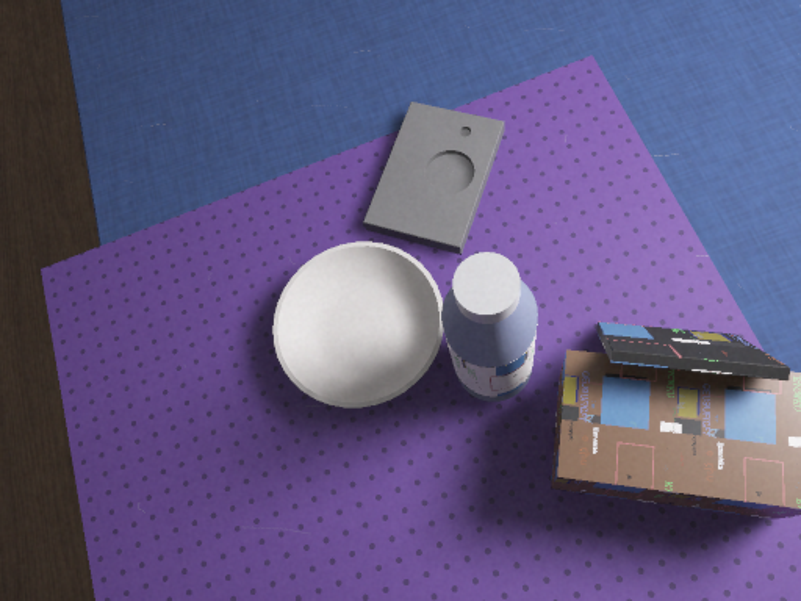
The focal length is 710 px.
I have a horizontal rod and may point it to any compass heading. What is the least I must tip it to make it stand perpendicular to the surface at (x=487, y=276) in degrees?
90°.
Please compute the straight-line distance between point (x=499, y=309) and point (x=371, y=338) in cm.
16.1 centimeters.
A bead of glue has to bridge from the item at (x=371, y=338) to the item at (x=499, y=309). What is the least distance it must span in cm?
0.8 centimeters.
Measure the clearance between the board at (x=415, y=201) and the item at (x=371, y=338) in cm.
1.9 centimeters.
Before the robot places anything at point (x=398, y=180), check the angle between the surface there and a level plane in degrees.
0°.
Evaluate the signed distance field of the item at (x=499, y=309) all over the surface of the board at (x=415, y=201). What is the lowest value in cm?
5.4 centimeters.
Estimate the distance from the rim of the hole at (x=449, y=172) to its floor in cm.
0.5 centimeters.
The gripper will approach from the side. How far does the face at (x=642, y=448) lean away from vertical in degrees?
90°.
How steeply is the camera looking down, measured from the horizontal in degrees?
68°.
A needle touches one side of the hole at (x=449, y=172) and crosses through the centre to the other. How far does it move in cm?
3.4 centimeters.
